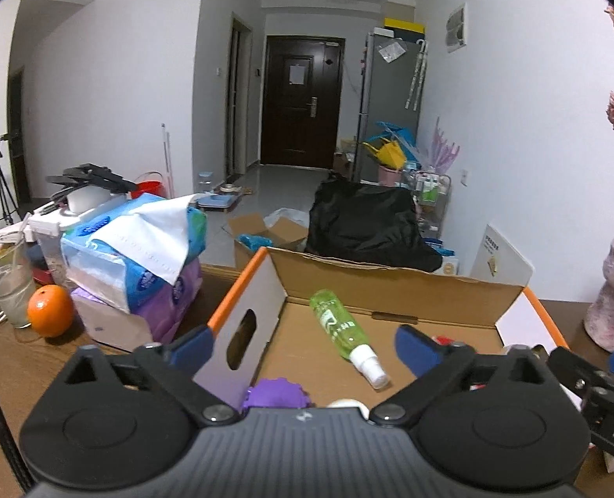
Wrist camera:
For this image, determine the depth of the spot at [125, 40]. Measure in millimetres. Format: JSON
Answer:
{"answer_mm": 1747}
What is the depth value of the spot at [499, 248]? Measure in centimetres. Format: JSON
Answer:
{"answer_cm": 103.4}
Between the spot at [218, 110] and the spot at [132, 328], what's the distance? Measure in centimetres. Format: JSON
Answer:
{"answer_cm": 296.1}
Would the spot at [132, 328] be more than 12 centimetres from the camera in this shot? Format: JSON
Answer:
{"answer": true}
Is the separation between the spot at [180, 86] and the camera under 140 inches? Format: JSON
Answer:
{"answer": true}
